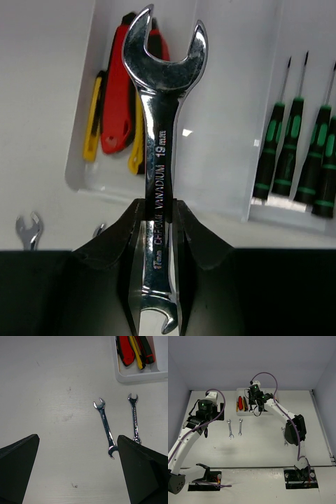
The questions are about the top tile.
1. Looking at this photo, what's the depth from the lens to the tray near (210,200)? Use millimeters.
288 mm
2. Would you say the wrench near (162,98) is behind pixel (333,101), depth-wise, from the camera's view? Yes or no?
no
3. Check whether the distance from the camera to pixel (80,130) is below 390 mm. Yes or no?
yes
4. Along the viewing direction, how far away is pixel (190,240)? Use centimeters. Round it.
9 cm
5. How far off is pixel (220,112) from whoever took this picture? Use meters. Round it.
0.29 m
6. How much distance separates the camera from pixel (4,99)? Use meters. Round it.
0.33 m
